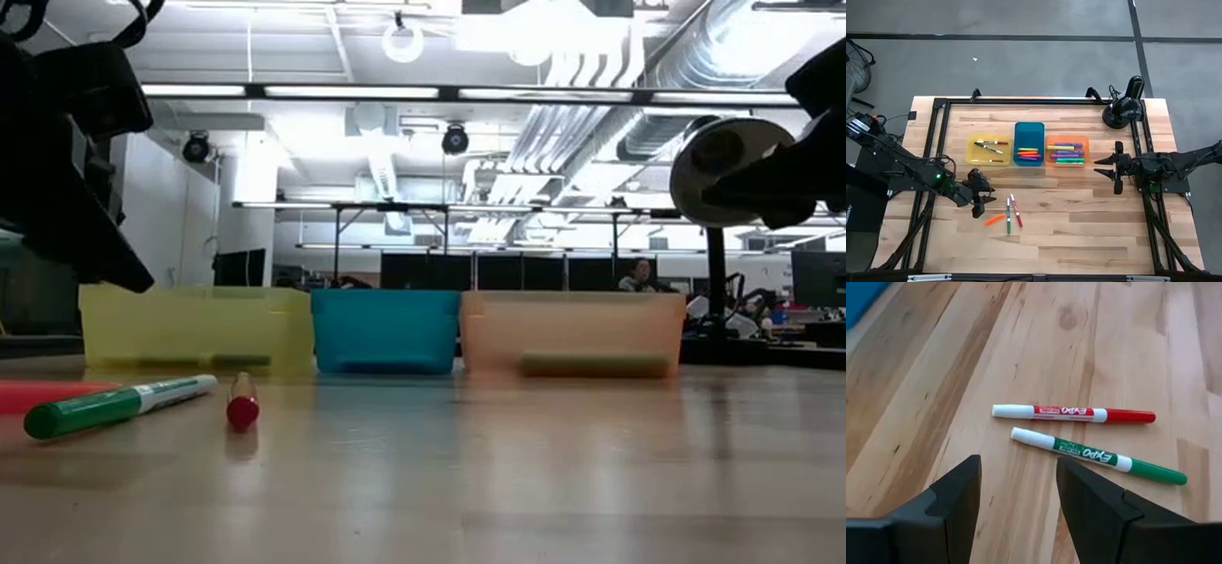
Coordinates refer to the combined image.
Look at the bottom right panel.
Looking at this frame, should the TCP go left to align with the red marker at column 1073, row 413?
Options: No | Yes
No
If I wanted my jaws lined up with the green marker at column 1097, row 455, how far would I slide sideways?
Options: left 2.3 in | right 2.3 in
right 2.3 in
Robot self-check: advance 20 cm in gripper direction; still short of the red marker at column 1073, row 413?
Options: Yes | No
No
